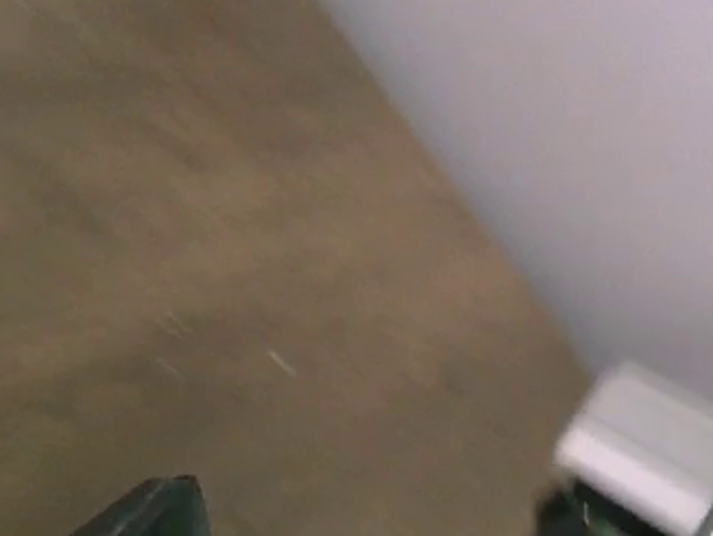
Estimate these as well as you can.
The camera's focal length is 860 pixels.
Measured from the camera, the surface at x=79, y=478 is 0.38 m away.
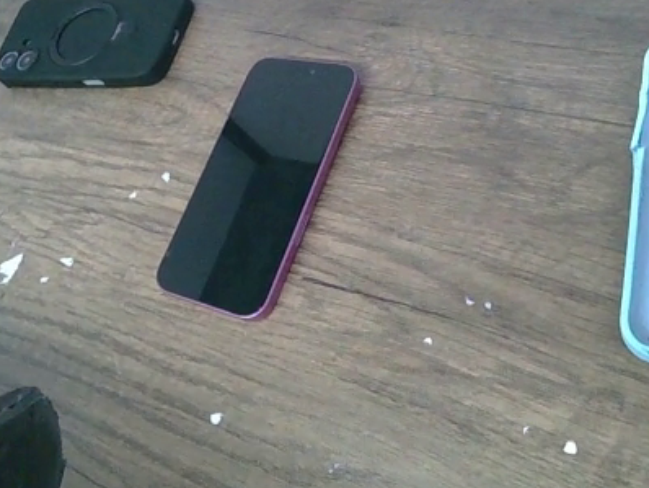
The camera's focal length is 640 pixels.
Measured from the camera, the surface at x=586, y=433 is 0.24 m away.
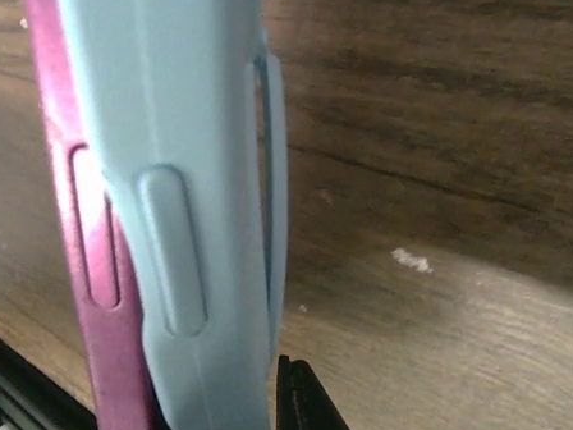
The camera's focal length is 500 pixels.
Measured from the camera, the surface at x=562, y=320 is 0.10 m away.
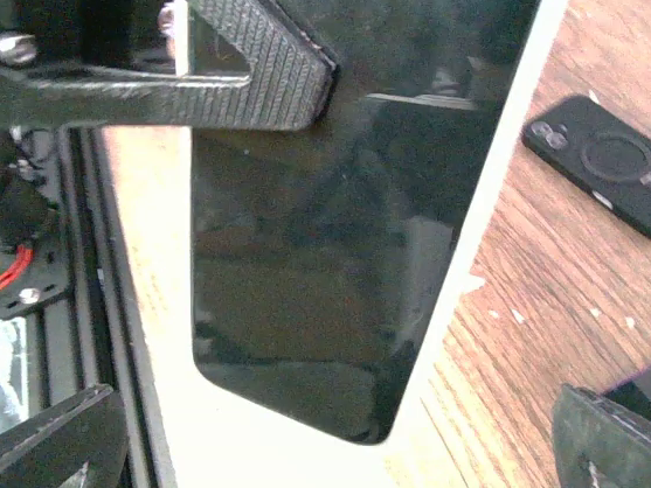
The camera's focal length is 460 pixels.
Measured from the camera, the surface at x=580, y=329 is 0.32 m away.
